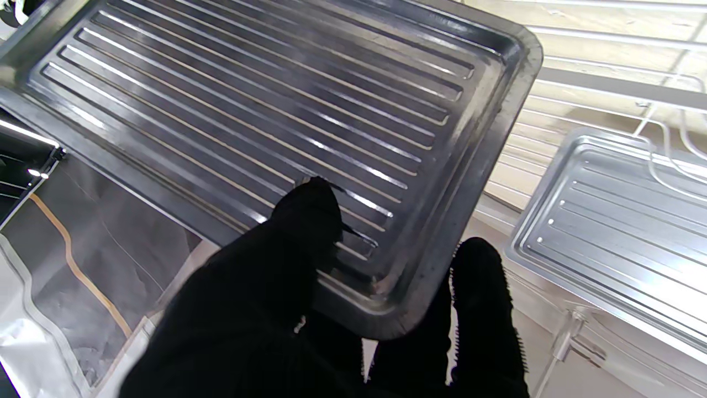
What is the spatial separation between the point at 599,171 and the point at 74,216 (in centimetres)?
122.7

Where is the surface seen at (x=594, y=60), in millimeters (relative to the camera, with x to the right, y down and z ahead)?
(218, -123, 253)

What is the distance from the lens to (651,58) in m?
0.223

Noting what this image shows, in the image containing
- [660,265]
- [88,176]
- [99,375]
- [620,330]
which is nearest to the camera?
[660,265]

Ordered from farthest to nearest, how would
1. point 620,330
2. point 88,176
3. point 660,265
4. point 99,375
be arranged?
point 88,176
point 99,375
point 620,330
point 660,265

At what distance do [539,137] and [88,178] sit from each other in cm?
117.0

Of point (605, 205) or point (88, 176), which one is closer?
point (605, 205)

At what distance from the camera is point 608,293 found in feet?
0.984

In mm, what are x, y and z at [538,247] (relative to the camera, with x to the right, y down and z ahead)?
(224, 47, 335)

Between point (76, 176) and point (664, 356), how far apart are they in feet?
4.939

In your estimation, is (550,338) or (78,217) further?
(78,217)

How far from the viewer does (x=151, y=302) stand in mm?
764

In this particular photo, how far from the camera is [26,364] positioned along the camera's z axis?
830 millimetres

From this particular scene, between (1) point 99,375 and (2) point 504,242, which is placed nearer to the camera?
(2) point 504,242

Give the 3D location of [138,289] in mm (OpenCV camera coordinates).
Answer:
(-522, 219, 783)

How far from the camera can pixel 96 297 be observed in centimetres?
81.5

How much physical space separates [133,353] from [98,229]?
370mm

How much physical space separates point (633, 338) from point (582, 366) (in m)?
0.100

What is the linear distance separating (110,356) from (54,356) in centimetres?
20.3

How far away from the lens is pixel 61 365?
79.8cm

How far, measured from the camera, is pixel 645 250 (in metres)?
0.279

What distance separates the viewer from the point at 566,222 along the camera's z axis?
31.6cm

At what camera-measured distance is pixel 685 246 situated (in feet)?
0.860
